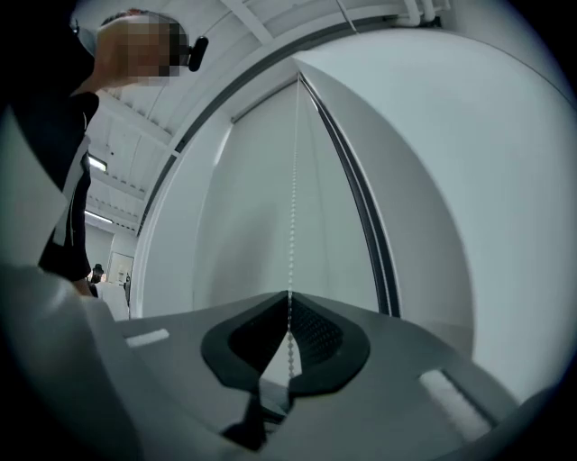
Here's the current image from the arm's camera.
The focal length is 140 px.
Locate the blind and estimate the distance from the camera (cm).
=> [261, 207], 43.2 cm
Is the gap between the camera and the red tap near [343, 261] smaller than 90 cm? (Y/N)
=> no red tap visible
